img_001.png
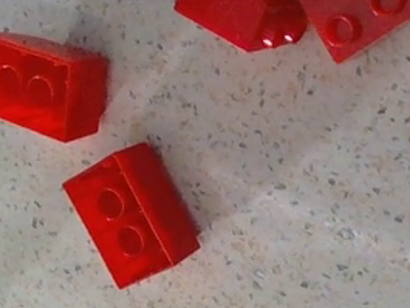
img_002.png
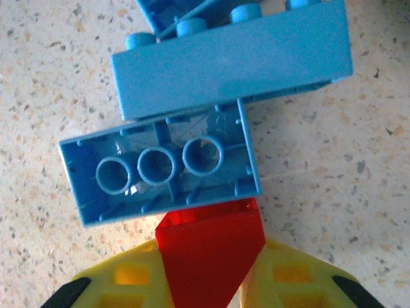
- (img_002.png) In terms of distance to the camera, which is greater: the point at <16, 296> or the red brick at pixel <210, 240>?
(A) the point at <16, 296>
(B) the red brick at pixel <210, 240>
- (A) the point at <16, 296>
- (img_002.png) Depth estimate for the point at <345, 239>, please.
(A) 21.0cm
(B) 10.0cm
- (B) 10.0cm
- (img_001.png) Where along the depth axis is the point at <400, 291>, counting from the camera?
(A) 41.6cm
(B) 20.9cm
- (B) 20.9cm
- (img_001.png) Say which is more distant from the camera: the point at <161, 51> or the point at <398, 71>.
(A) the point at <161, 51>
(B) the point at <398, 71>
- (A) the point at <161, 51>
